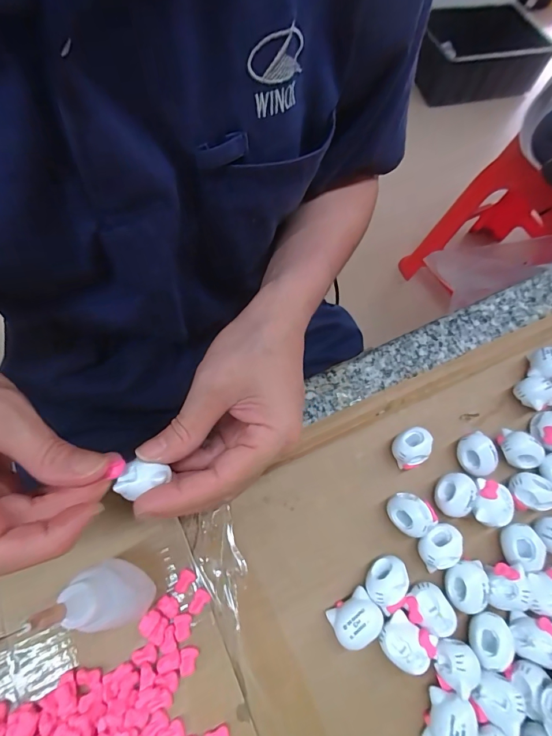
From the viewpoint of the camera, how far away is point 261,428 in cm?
18.9

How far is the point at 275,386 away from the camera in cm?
19.4

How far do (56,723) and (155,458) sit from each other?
12.9 cm

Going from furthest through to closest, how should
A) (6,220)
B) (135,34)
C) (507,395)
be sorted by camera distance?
(507,395) > (6,220) > (135,34)

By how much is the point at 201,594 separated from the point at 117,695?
2.19 inches

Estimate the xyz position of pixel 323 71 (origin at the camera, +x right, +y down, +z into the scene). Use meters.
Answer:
(0.026, -0.161, 0.207)

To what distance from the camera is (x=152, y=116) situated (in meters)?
0.17

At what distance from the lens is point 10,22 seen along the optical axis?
0.13m

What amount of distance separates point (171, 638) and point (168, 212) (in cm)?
22.3

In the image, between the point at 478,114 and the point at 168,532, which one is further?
the point at 478,114

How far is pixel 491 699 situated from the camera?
18.7 centimetres

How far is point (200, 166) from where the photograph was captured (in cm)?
20.1

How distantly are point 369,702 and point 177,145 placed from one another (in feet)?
0.98

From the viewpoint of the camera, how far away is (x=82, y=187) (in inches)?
6.98

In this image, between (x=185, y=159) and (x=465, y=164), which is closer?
(x=185, y=159)

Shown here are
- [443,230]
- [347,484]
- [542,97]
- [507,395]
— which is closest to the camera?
[347,484]

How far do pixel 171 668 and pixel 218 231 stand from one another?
241 millimetres

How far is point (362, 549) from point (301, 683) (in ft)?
0.24

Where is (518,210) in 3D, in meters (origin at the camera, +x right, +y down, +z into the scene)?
(0.698, -0.454, 1.101)

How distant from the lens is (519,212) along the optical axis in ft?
3.64

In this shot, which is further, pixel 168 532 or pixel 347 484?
pixel 347 484

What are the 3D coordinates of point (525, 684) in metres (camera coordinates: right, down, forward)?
(0.126, 0.159, 0.193)

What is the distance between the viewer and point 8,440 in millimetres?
169
